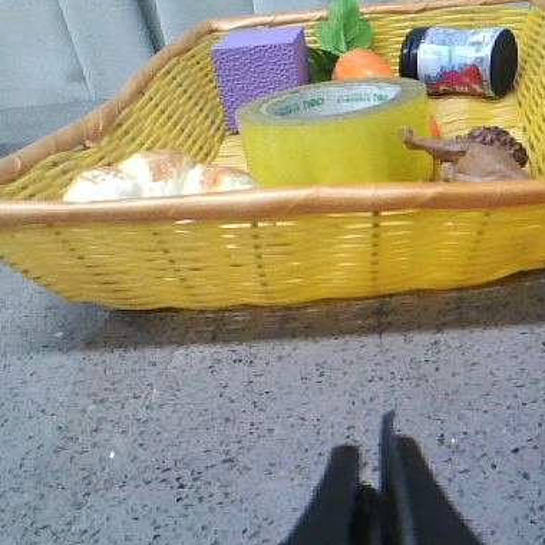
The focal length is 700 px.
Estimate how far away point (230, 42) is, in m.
0.510
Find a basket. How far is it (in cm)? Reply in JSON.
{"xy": [309, 250], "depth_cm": 27.8}
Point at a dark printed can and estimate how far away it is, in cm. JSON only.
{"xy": [461, 59], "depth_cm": 51.7}
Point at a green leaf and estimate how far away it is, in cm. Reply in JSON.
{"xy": [342, 27], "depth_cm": 55.6}
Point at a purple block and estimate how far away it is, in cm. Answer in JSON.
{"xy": [261, 68], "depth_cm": 50.2}
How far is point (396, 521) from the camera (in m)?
0.088
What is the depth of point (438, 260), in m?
0.284
